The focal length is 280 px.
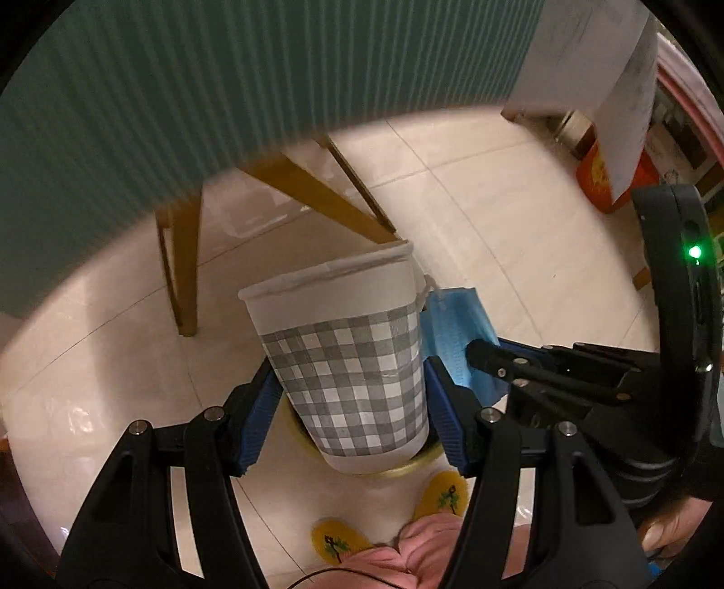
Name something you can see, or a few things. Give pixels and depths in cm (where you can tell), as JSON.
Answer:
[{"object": "grey-checked paper cup", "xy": [344, 358], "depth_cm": 9.9}, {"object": "trash bin", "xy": [407, 464]}]

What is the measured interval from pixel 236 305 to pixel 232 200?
0.312 meters

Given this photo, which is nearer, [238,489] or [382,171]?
[238,489]

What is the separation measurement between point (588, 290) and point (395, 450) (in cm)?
94.3

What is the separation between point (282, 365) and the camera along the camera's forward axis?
103 mm

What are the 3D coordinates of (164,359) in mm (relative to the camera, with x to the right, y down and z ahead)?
(-487, 184, 574)

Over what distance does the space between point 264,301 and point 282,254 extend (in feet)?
1.952

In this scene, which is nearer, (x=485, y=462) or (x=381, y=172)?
(x=485, y=462)

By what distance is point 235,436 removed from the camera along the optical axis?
0.072 meters

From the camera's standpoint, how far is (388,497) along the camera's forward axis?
0.522 meters

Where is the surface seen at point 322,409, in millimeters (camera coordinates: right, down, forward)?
(-13, 49, 104)

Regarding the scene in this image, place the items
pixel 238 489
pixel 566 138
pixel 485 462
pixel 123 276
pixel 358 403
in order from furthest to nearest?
pixel 566 138
pixel 123 276
pixel 238 489
pixel 358 403
pixel 485 462

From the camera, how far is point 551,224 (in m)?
0.741

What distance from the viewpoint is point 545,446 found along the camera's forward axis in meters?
0.062

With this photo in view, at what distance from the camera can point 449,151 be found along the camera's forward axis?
800 mm

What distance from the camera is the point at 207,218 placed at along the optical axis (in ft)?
2.278

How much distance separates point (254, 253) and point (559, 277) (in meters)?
0.869

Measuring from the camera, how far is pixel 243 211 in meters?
0.703
